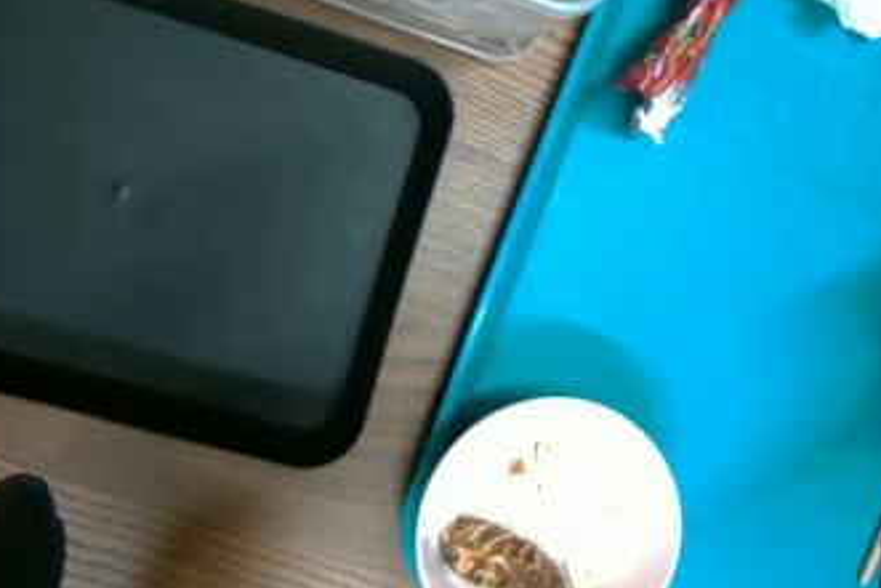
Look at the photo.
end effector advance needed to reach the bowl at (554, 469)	25 centimeters
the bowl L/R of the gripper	right
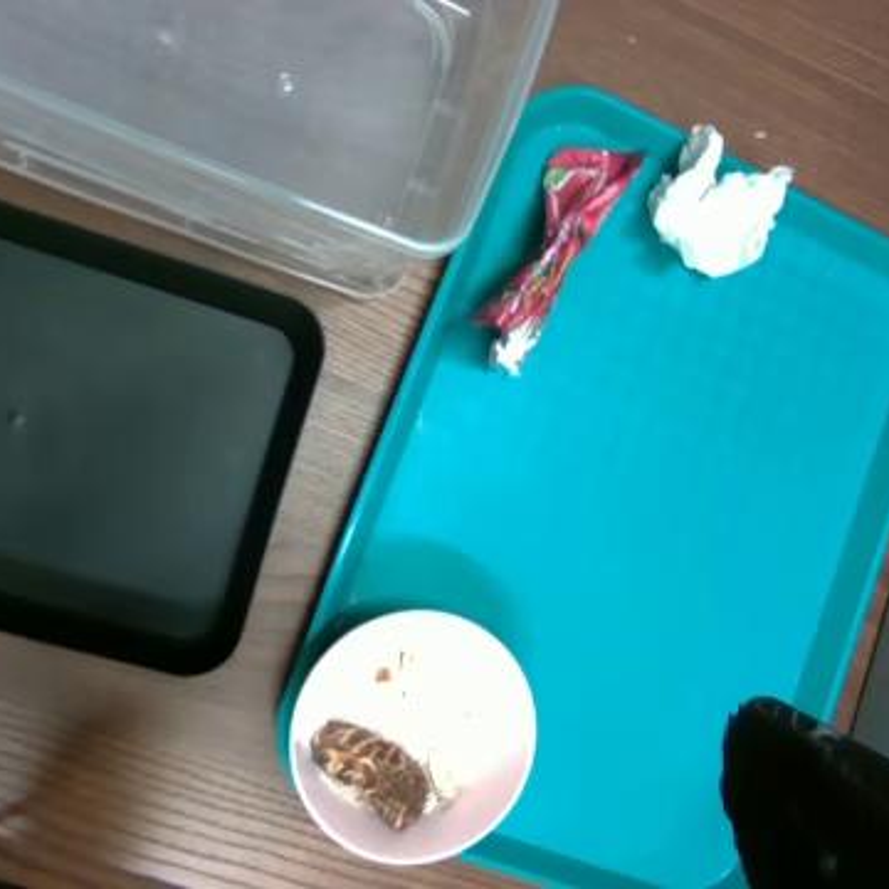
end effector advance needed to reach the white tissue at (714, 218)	37 centimeters
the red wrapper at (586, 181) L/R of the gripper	right
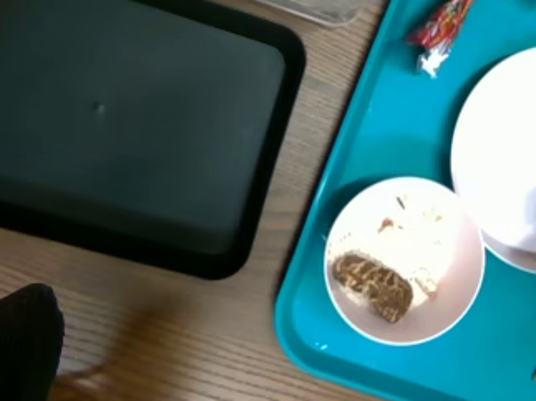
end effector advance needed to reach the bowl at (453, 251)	26 centimeters
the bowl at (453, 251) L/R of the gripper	right
